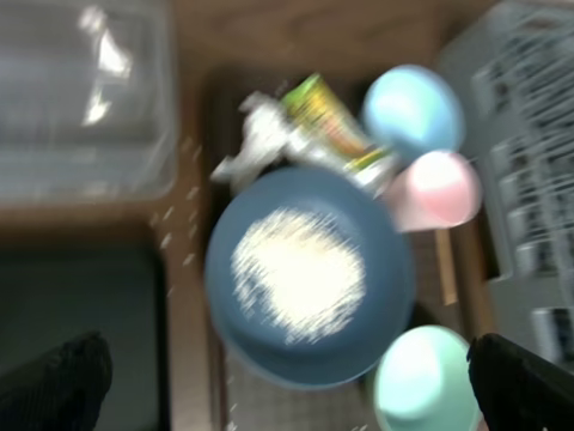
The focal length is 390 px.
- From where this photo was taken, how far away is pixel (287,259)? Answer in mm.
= 401
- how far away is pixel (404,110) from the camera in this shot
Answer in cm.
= 48.1
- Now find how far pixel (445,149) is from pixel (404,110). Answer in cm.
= 7.3
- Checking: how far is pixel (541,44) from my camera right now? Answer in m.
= 0.533
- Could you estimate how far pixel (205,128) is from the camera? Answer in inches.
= 16.2
